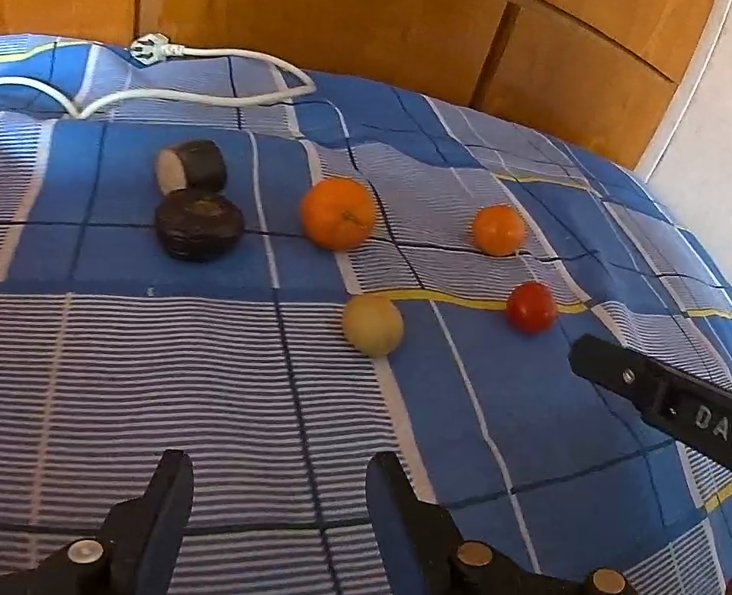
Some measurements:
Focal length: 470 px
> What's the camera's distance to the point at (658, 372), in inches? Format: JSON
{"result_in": 5.1}
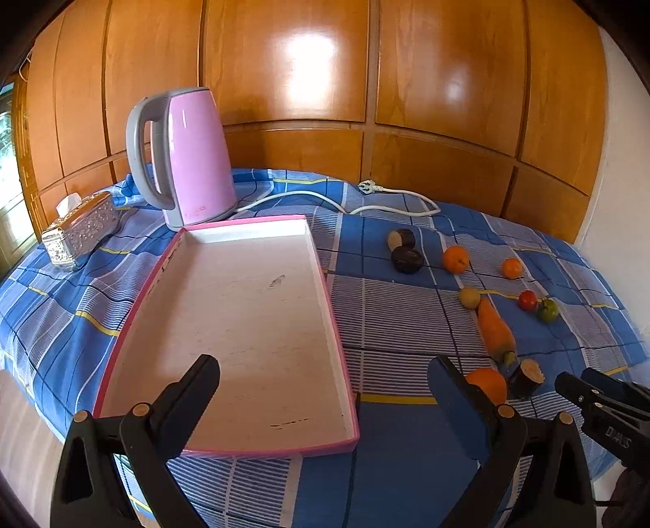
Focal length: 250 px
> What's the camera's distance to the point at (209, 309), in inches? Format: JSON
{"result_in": 9.2}
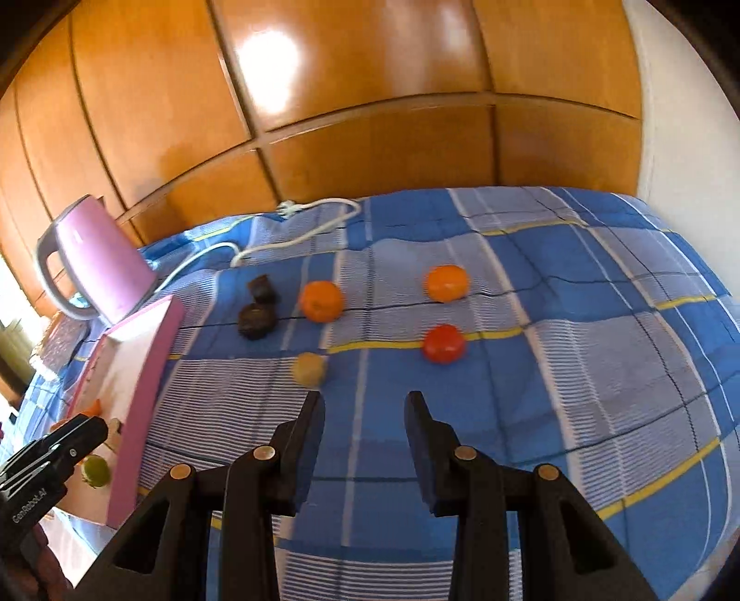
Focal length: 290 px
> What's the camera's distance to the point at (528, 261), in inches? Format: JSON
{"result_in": 10.0}
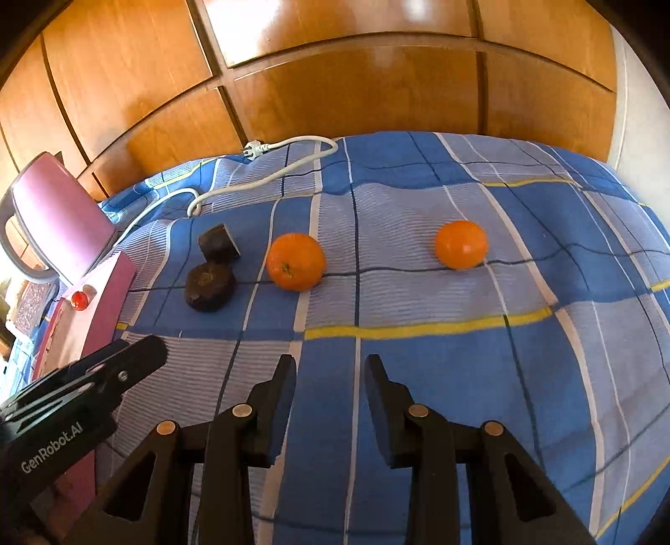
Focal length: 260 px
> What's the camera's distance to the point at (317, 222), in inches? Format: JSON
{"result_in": 8.5}
